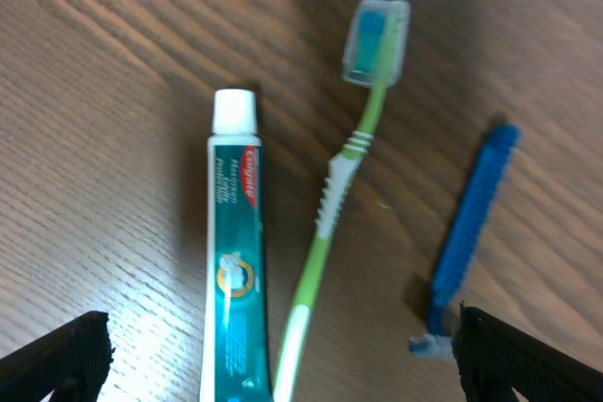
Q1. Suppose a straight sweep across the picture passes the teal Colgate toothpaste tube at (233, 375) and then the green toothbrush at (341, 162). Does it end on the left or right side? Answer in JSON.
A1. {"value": "right"}

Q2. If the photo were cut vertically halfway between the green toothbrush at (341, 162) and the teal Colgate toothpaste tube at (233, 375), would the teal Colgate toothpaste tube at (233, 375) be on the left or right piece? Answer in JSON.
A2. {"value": "left"}

